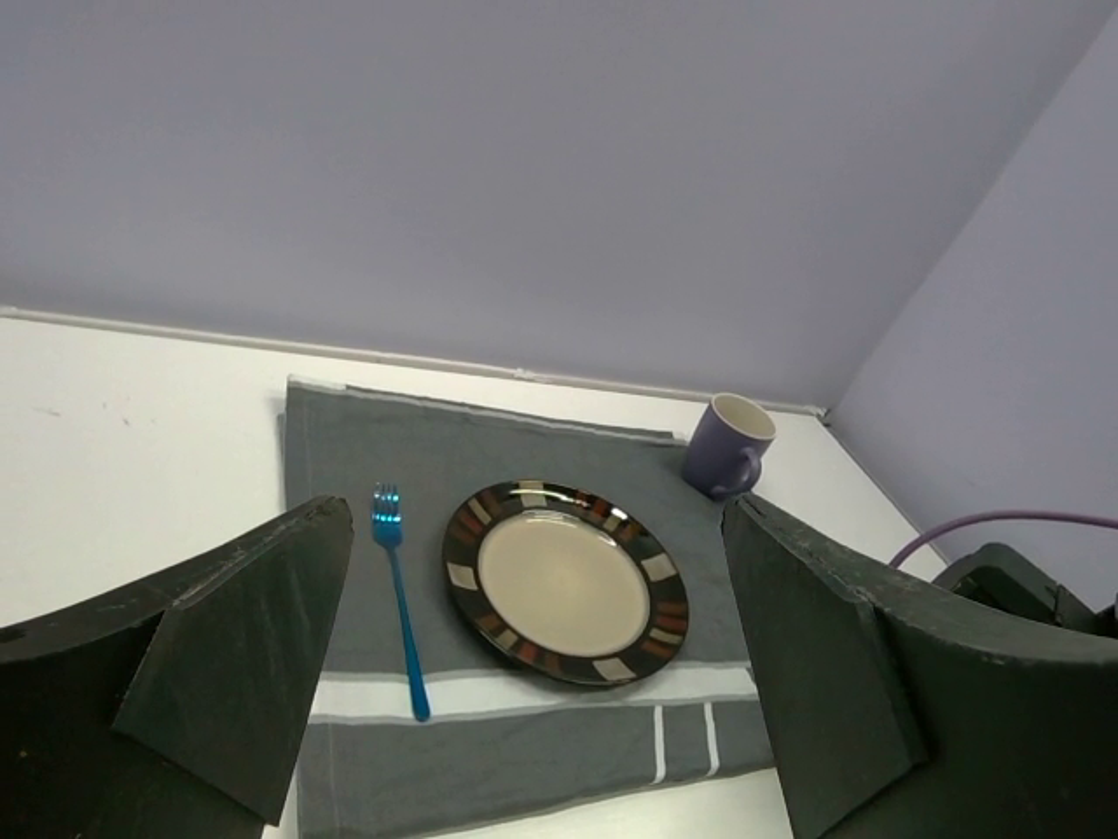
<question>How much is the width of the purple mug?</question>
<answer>7.7cm</answer>
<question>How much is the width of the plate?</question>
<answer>21.9cm</answer>
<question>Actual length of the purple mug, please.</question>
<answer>11.8cm</answer>
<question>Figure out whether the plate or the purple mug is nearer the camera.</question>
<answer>the plate</answer>
